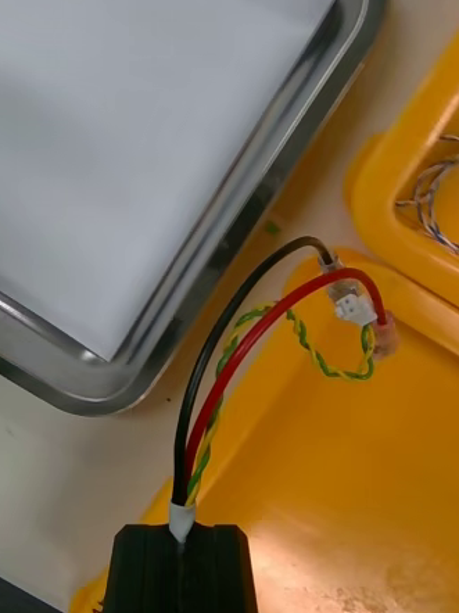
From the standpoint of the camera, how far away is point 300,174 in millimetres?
269

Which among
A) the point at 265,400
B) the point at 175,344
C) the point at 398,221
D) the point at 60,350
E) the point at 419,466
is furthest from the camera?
the point at 419,466

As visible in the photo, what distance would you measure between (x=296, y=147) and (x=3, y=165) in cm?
14.8

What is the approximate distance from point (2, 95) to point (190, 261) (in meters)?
0.12

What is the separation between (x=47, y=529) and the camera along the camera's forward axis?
34.0 cm

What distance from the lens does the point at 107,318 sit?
0.29 metres

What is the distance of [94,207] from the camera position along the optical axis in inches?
10.75

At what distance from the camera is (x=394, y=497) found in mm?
317

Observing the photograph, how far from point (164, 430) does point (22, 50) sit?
21.4 cm

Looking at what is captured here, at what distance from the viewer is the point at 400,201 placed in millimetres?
266

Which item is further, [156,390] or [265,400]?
[156,390]

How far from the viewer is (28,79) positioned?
0.26 metres

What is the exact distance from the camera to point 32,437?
1.055ft

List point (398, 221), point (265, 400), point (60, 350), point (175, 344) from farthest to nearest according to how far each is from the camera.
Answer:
point (60, 350), point (175, 344), point (265, 400), point (398, 221)

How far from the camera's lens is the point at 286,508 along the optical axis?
0.32 meters

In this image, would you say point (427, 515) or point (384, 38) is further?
point (427, 515)

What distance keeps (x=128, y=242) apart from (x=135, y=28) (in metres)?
0.10

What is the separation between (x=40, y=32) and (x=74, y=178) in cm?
7.1

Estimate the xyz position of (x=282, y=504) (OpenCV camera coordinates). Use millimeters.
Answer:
(29, 112, 321)

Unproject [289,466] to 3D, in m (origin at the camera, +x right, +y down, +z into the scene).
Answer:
(0.033, 0.089, 0.314)

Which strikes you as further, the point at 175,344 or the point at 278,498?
the point at 278,498

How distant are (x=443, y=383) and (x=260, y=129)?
0.16 metres

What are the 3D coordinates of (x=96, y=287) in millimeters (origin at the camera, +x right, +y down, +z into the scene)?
(-71, -10, 286)
